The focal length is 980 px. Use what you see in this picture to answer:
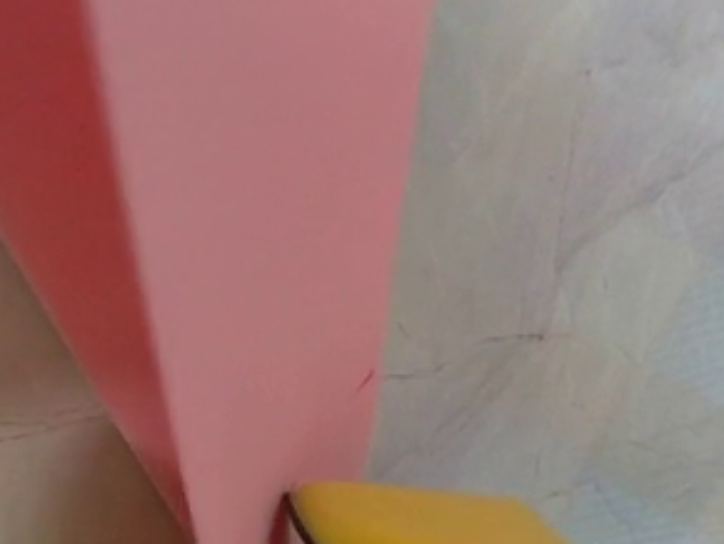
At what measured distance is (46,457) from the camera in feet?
0.394

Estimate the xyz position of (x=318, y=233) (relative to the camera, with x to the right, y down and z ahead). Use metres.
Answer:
(-0.006, -0.005, 0.138)

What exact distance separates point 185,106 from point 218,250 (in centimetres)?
2.0

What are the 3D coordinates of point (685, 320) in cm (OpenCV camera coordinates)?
(8.7, 1.4, 27.7)

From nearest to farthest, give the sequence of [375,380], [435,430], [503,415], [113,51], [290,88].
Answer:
[113,51]
[290,88]
[375,380]
[435,430]
[503,415]

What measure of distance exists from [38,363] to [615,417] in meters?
0.192

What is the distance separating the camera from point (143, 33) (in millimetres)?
103

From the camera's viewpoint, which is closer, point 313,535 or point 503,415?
point 313,535

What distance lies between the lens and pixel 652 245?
238 mm

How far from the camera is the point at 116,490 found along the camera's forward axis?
0.434 feet

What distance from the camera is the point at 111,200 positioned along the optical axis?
0.107 metres

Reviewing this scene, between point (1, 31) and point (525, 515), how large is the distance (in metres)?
0.086

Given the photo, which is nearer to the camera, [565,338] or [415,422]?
[415,422]

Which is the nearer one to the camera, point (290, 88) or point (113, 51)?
point (113, 51)

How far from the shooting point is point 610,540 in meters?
0.316

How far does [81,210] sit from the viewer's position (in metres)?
0.105

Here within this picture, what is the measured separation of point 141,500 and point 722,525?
1.153ft

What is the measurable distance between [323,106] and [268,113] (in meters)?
0.011

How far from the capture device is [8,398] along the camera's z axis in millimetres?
112

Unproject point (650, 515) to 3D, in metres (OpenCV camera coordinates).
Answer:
(0.097, 0.083, 0.338)

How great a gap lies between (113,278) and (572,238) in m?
0.117

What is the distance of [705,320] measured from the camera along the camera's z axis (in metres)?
0.289

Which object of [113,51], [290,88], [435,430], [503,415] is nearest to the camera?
[113,51]
